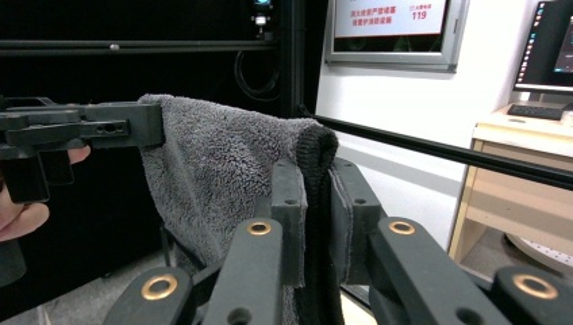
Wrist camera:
Question: Which sits closer to the camera, the grey fluffy terry towel at x=216, y=168 or the spot at x=338, y=122, in this frame?
Answer: The grey fluffy terry towel at x=216, y=168

Question: In this picture, how far from the camera is the spot at x=87, y=310?
Answer: 4.0 feet

Question: For this image, determine the depth of the spot at x=123, y=30.
Answer: 3.1 feet

Question: In terms of depth, which comes first from the camera: the spot at x=364, y=127 or the spot at x=139, y=264?
Answer: The spot at x=364, y=127

Question: The spot at x=564, y=83 — depth?
Answer: 3.9 feet

Question: Give me the range from the camera to the spot at x=370, y=103.
Answer: 4.6 feet

Question: Checking: how far is the grey fluffy terry towel at x=216, y=168 from the spot at x=338, y=122?
Answer: 3.7 feet

